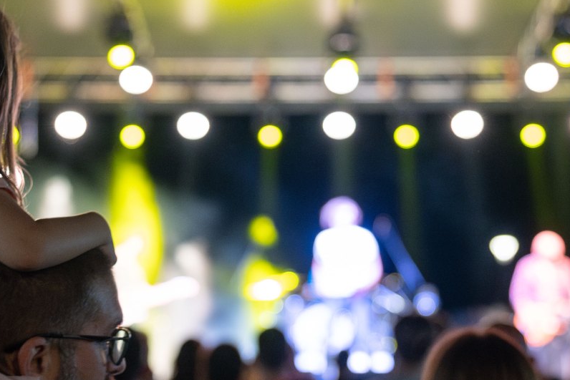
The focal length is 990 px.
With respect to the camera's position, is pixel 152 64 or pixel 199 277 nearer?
pixel 152 64

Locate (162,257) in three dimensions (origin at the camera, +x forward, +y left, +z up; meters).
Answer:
(12.24, 1.52, -0.83)

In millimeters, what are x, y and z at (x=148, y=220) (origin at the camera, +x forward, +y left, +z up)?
(12289, 1702, -384)

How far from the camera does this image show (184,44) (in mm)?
10037

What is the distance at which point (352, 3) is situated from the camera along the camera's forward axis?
8.67 metres

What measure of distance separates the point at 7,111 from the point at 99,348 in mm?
404

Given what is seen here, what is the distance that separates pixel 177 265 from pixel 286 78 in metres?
2.96

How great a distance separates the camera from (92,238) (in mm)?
1367

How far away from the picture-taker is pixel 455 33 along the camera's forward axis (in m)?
9.69

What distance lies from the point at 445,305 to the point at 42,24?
21.2 feet

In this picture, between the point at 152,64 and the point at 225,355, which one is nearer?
the point at 225,355

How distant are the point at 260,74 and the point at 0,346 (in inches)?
359

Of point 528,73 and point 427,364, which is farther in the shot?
point 528,73

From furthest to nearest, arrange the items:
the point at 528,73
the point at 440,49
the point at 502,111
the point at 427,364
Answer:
the point at 502,111
the point at 440,49
the point at 528,73
the point at 427,364

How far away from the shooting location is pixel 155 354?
12.2m

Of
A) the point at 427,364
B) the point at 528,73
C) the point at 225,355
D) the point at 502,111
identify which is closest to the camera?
the point at 427,364

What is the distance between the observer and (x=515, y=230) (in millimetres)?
12651

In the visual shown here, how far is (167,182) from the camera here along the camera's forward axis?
1251cm

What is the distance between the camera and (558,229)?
12505 mm

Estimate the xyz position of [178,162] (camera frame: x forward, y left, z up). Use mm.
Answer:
(12594, 1361, 348)

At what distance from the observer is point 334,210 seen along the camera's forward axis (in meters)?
11.9

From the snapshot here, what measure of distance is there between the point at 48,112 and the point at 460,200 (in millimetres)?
5247

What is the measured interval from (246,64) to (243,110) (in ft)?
2.90
